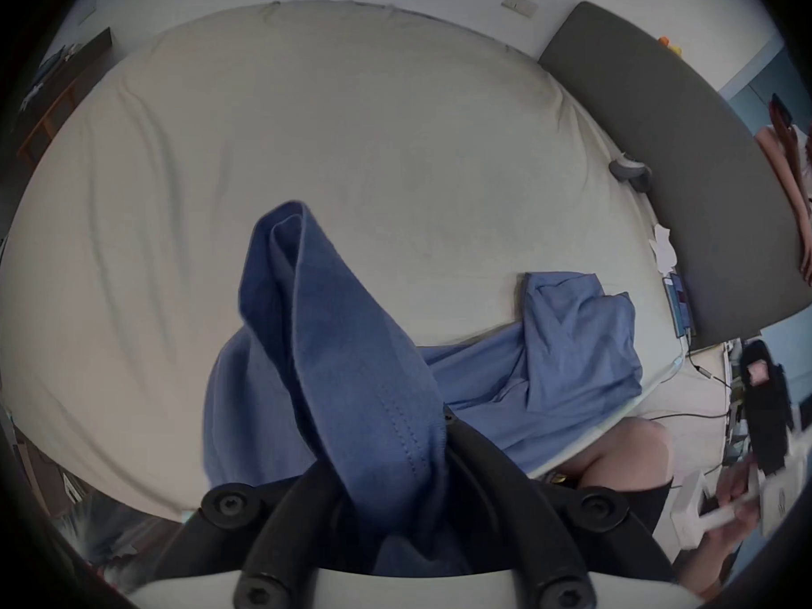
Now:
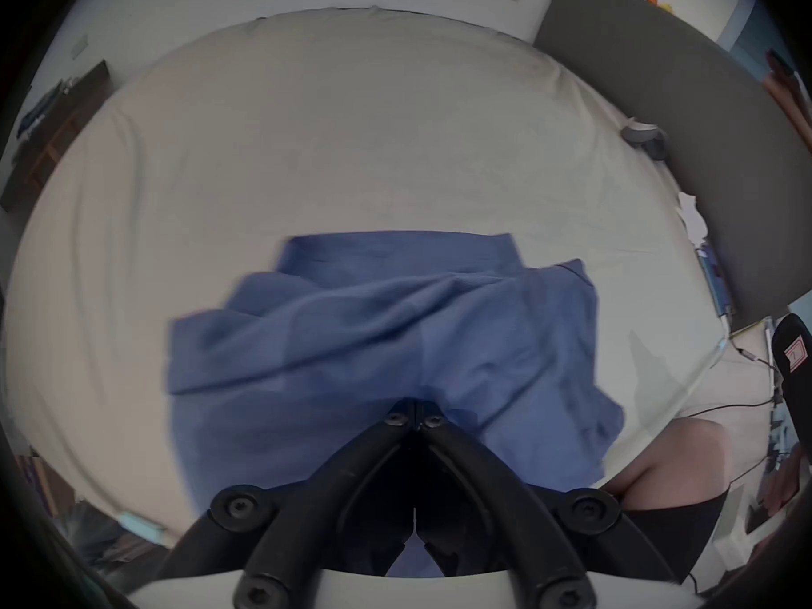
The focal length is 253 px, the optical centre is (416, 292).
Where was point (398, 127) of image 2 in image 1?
[419, 167]
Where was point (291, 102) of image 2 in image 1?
[319, 122]
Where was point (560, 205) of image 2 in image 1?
[545, 250]
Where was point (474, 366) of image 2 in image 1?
[470, 380]
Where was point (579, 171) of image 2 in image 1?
[566, 215]
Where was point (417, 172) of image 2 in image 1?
[435, 218]
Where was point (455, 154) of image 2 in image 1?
[466, 200]
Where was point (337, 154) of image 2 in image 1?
[369, 194]
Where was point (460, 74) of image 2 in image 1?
[473, 103]
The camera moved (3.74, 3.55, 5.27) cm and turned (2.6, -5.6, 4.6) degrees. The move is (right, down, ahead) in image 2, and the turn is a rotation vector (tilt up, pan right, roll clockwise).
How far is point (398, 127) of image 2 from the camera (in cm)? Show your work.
Match in image 1: (419, 167)
Lens distortion: too large to triangulate
Depth: about 22.2 cm
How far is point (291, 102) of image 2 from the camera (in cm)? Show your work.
Match in image 1: (319, 122)
Lens distortion: too large to triangulate
Depth: about 21.8 cm
